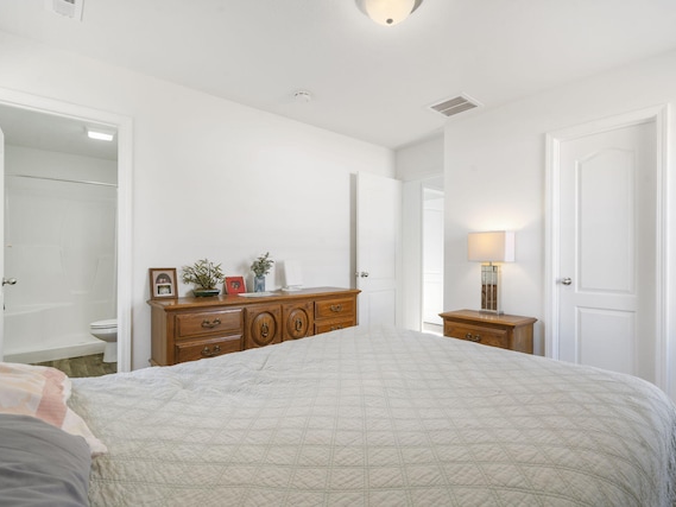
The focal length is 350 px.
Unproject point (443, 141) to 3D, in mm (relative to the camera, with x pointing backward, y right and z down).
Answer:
(-4036, 1231, -1295)

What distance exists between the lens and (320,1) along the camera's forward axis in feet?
6.38

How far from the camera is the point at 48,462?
2.09 ft

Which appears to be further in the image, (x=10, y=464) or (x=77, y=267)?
(x=77, y=267)

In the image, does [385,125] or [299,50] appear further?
[385,125]

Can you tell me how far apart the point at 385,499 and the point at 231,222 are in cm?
290

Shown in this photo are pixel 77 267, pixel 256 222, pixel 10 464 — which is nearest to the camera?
pixel 10 464

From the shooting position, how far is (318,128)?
3879 mm

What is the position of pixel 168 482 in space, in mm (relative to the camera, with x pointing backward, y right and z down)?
(-724, -339, 459)

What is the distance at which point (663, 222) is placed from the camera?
2.32 meters

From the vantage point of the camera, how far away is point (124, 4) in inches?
80.2

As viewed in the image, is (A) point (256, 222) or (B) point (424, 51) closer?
(B) point (424, 51)

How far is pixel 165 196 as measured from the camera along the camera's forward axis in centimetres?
291

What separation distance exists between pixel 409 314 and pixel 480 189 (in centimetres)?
198

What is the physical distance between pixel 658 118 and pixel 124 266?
3.99m

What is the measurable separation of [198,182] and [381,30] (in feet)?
6.18

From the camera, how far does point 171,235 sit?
2946 mm

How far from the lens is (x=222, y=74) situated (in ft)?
9.10

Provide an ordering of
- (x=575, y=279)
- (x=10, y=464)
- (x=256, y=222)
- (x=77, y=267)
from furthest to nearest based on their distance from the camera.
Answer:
(x=77, y=267), (x=256, y=222), (x=575, y=279), (x=10, y=464)

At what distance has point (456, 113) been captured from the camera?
3398mm

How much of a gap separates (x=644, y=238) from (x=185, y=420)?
10.1ft

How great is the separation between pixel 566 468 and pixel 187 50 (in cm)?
296

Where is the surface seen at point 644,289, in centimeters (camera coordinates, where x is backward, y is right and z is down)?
(-246, 223, 26)
